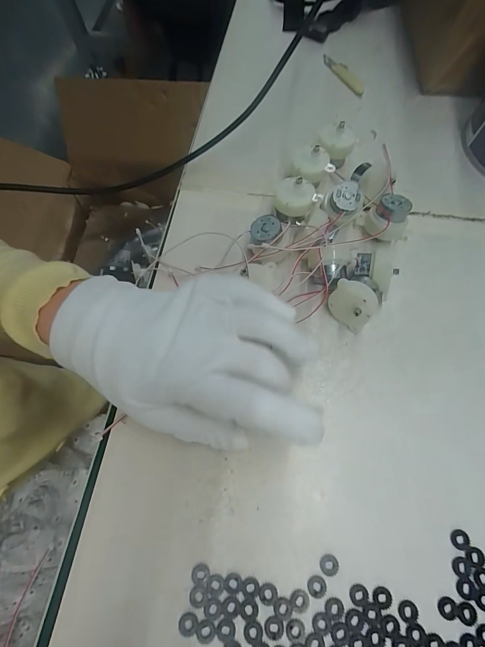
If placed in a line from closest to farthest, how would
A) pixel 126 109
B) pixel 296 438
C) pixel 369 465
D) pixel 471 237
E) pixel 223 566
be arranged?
1. pixel 296 438
2. pixel 223 566
3. pixel 369 465
4. pixel 471 237
5. pixel 126 109

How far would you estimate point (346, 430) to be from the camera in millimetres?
217

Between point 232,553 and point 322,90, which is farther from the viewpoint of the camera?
point 322,90

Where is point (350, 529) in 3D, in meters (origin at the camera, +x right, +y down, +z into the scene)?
(0.066, 0.126, 0.195)

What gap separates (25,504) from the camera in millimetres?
226

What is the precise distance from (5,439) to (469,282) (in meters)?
0.36

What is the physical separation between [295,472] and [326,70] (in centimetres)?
41.2

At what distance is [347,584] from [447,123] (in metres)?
0.40

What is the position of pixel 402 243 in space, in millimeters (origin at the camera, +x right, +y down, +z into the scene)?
(136, -68, 268)

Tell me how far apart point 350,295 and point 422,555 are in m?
0.16

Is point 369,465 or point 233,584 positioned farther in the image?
point 369,465

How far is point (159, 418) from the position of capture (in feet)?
0.62

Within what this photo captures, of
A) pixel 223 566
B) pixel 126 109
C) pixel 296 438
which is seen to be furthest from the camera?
pixel 126 109

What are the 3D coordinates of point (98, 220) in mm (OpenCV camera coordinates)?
(-339, -241, 747)

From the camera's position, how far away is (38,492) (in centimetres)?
23.7

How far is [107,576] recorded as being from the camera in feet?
0.60

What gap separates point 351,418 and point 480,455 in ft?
0.28

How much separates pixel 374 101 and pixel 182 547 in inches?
16.99

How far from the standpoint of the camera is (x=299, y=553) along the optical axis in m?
0.19

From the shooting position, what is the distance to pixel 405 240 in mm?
268

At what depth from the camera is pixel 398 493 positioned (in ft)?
0.66

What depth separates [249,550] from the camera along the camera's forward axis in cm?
19.2

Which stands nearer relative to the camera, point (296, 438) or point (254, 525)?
point (296, 438)
